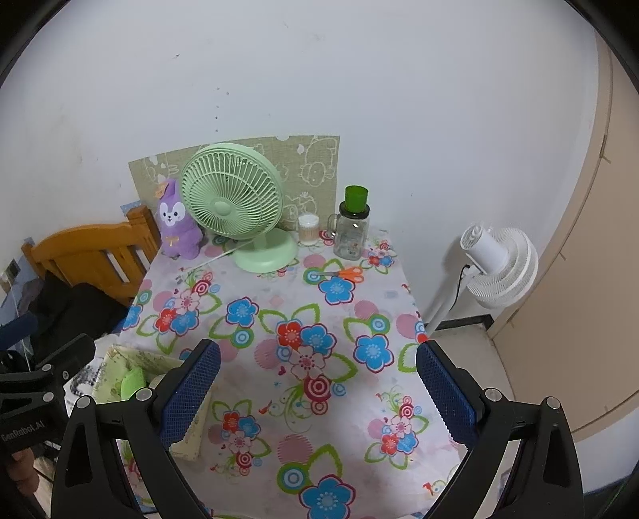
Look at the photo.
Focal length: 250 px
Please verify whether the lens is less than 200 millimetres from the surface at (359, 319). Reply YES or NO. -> NO.
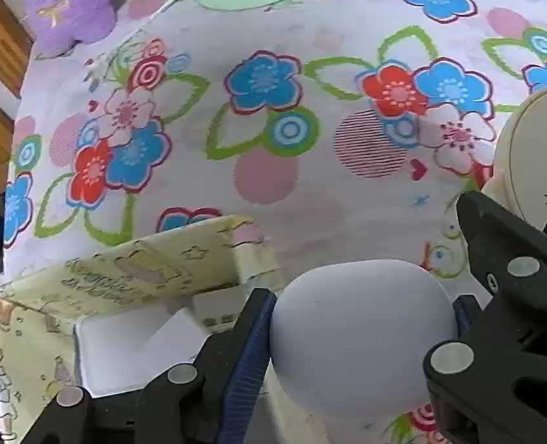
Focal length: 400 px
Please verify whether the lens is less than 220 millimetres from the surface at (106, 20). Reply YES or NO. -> NO.
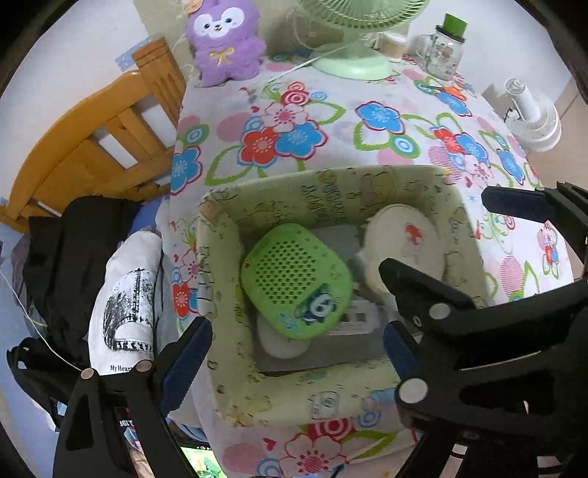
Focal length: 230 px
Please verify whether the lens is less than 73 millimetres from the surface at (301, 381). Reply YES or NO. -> NO.
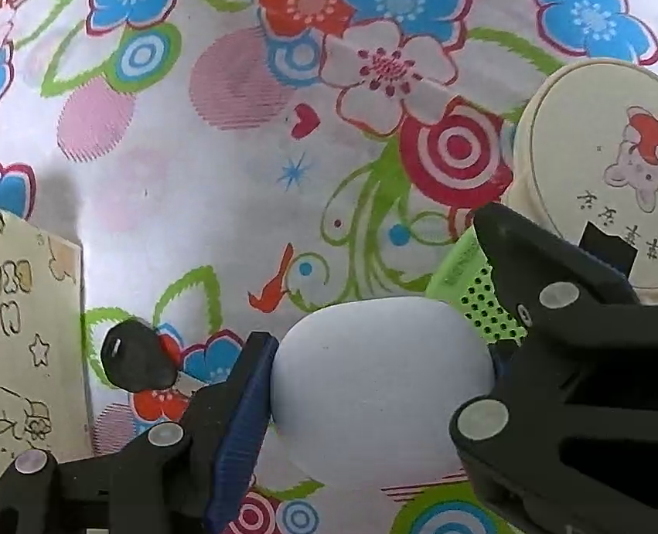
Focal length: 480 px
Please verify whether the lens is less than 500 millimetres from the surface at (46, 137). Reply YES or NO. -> YES.
